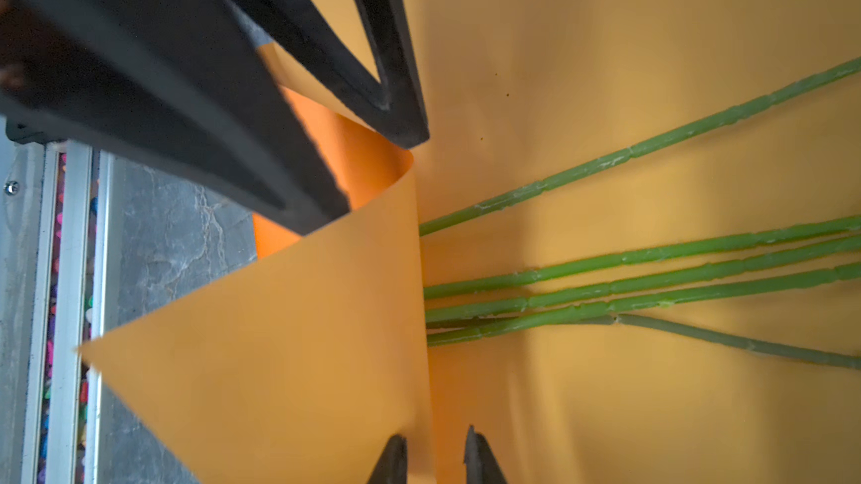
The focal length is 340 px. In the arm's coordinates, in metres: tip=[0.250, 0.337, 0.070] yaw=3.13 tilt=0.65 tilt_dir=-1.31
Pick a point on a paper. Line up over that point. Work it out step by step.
Paper: at (683, 455)
Where the gripper would land: (455, 404)
Offset right in the picture ≈ 0.089 m
Offset up in the picture ≈ -0.014 m
Picture right, in the arm's axes = (cos(yaw), sin(yaw)) = (cos(3.13), sin(3.13)) = (-1.000, 0.012)
Picture up, in the arm's axes = (-sin(yaw), cos(yaw)) = (-0.012, -1.000)
Move = offset right * picture right + offset up * picture up = 0.089 * (-1.000, 0.012) + (-0.014) * (-0.012, -1.000) = (-0.089, 0.015) m
New position = tip + move = (0.250, 0.337) + (-0.089, 0.015) = (0.161, 0.352) m
Length of the move = sqrt((-0.089)^2 + 0.015^2) = 0.090 m
Already lined up (within 0.02 m)? 0.090 >= 0.02, so no
